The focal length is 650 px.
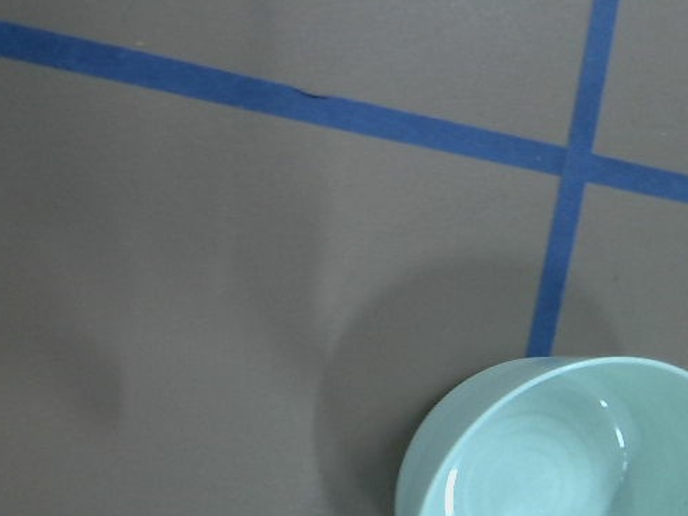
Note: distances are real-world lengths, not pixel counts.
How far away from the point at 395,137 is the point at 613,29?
8.4 cm

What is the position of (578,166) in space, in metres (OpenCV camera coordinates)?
(0.080, -0.031, 0.227)

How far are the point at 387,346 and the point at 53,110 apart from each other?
0.127 metres

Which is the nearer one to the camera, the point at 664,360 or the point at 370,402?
the point at 370,402

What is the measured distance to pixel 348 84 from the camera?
20.6cm

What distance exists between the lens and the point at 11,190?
187mm

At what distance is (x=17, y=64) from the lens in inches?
7.26

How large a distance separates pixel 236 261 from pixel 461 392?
0.276 feet

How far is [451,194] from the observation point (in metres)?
0.218

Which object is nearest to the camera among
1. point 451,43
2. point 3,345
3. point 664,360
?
point 3,345

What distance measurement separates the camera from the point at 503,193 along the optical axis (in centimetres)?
22.2

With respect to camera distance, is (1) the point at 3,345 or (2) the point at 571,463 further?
(2) the point at 571,463

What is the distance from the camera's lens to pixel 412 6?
0.208 meters

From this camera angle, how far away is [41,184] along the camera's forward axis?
7.43 inches

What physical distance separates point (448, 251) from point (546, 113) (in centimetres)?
5.7

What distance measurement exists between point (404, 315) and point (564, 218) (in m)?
0.066

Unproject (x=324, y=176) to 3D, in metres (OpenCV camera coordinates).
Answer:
(-0.006, -0.026, 0.208)

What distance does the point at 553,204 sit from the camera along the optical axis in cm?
22.6

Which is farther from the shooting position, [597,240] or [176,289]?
[597,240]

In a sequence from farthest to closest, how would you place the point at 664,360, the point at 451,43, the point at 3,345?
the point at 664,360 → the point at 451,43 → the point at 3,345

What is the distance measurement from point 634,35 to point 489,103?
0.058 meters

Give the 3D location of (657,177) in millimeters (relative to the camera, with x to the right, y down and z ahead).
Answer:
(111, -28, 234)

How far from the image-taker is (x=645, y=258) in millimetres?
237
